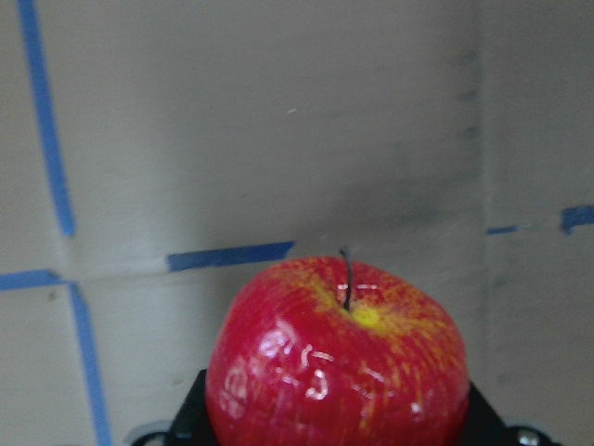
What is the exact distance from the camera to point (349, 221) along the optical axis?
0.24 meters

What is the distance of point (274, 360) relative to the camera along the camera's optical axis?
11.2 centimetres

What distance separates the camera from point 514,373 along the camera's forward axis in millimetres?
258

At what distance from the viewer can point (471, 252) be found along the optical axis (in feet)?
0.81

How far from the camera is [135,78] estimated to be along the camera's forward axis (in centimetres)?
23.5

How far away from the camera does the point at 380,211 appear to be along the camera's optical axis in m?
0.24

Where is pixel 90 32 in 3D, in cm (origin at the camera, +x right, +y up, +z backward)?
(-11.4, 10.3, -23.1)

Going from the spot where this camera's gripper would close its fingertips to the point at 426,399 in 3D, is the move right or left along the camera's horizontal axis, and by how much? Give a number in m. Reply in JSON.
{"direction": "right", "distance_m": 0.020}

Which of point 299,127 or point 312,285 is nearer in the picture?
point 312,285

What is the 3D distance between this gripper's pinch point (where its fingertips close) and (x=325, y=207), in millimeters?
107

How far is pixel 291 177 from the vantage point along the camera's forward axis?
241mm

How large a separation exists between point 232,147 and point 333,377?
16.2 centimetres

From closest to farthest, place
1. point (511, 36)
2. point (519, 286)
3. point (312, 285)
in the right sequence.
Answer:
point (312, 285) → point (511, 36) → point (519, 286)

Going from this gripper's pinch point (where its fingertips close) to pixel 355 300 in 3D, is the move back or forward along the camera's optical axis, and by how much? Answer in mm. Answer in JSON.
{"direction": "back", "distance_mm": 27}

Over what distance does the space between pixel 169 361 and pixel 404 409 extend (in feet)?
0.63

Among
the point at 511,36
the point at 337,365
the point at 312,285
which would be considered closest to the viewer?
the point at 337,365

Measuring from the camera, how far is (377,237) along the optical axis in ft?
0.81

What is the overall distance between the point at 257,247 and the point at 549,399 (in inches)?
7.88

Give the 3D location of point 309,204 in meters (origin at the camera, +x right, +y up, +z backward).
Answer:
(0.005, 0.010, -0.243)

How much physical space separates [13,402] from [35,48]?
8.48 inches

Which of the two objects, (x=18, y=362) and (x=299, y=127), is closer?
(x=299, y=127)

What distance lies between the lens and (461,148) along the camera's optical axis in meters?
0.24

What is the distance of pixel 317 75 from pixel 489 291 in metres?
0.16

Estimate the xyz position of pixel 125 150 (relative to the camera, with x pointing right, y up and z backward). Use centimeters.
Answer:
(-9.9, 4.1, -24.1)

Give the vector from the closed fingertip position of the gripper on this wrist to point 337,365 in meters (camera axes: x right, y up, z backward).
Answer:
(-0.003, 0.022, 0.052)

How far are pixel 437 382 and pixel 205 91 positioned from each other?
0.618ft
